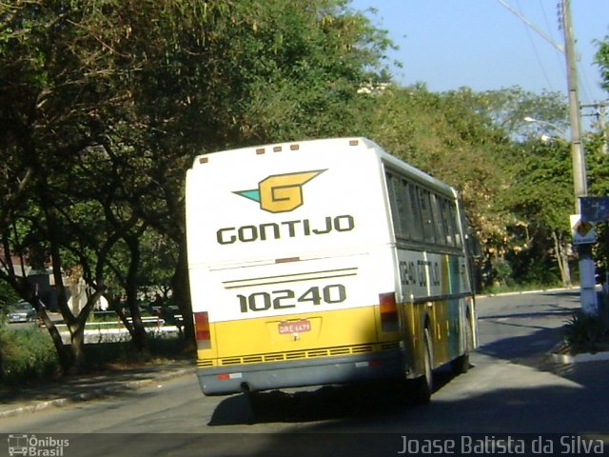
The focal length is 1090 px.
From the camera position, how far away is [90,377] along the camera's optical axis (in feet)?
77.6

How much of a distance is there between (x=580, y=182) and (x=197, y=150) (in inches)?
324

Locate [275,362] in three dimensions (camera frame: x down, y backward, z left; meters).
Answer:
(1.62, -13.18, 0.35)

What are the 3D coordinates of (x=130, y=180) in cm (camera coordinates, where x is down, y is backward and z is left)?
(-113, -2553, 408)

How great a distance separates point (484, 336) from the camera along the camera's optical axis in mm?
30688

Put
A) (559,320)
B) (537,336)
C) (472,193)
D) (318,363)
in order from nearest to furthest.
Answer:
1. (318,363)
2. (537,336)
3. (559,320)
4. (472,193)

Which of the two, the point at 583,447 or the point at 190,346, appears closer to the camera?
the point at 583,447

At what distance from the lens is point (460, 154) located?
6125cm

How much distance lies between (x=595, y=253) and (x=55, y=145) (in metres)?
17.2

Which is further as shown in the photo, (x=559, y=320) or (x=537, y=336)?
(x=559, y=320)

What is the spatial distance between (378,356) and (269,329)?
137cm

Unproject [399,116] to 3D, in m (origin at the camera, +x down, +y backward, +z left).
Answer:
(-4.72, -45.88, -3.99)

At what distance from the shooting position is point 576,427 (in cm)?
1188

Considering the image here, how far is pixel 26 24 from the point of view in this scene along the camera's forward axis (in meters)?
15.4

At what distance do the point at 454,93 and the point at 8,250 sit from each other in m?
50.2

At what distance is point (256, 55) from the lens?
934 inches

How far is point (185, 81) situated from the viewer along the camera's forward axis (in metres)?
20.2

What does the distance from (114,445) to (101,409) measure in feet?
17.9

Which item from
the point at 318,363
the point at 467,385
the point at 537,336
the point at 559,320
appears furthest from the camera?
the point at 559,320

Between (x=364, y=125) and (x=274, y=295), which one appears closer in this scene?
(x=274, y=295)

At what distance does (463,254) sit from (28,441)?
9.49 metres

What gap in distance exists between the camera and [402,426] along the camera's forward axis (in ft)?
41.7

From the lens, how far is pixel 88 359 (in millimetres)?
26297
